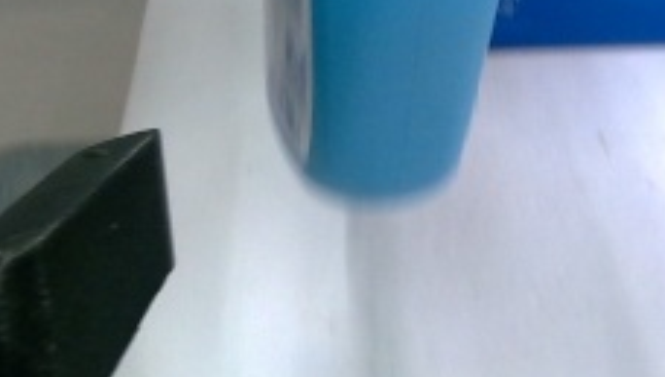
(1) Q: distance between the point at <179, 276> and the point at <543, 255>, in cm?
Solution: 13.9 cm
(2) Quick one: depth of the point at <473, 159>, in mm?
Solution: 277 mm
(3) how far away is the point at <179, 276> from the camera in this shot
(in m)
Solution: 0.244 m
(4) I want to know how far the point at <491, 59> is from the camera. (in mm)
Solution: 319 mm
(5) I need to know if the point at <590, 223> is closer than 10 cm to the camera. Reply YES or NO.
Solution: NO
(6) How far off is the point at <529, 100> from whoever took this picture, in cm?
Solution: 29.9 cm
